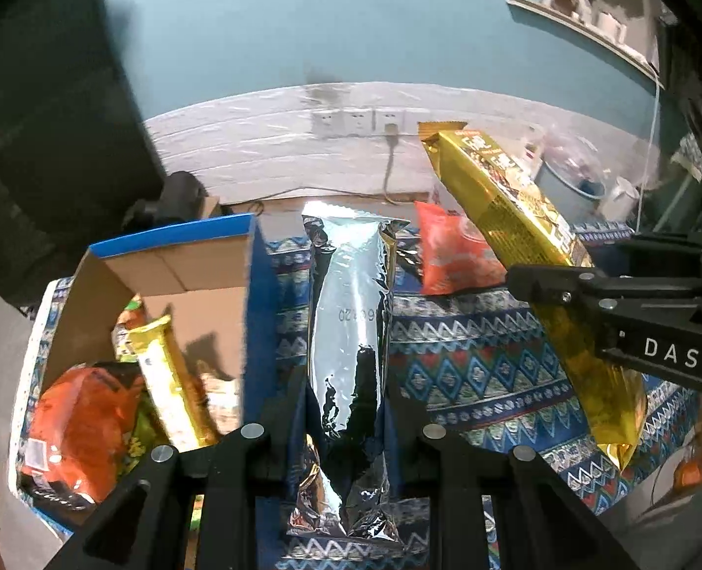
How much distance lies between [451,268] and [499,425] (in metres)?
0.17

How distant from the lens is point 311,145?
2.667 ft

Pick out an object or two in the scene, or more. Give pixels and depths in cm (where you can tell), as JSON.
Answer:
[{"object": "yellow pack", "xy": [170, 383], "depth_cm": 20.5}, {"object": "orange bag", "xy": [82, 417]}, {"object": "long silver foil snack pack", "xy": [350, 338], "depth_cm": 10.6}, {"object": "cardboard box", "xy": [195, 269], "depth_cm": 31.6}]

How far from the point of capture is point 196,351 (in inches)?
11.99

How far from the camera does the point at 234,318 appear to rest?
1.076 feet

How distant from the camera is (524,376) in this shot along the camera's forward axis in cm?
29.0

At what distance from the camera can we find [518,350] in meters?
0.31

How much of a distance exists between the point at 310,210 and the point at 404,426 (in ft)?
0.32

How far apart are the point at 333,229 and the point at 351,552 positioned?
0.831 ft

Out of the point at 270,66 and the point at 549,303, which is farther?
the point at 270,66

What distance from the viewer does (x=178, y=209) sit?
0.73 meters

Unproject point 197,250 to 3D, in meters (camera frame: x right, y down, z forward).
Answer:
(-0.162, -0.038, 0.291)

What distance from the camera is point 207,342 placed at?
0.31 m

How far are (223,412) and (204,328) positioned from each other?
129mm

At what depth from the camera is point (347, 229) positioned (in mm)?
122

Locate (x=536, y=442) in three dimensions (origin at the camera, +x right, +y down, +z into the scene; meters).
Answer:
(0.197, 0.163, 0.242)

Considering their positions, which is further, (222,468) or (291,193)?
(291,193)

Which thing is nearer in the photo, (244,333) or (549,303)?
(549,303)
